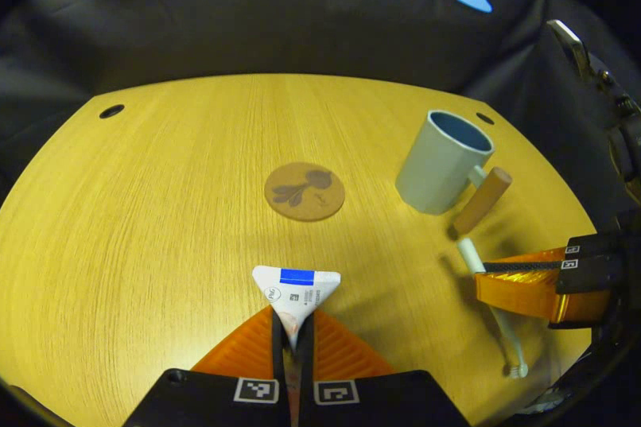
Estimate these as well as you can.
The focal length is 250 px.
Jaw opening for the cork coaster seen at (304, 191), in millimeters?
87
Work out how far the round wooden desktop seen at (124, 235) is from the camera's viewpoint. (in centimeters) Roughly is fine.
22
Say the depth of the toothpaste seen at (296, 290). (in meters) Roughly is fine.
0.13
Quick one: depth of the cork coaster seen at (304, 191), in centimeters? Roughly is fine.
27
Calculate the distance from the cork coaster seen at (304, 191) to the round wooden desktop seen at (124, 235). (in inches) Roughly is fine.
8
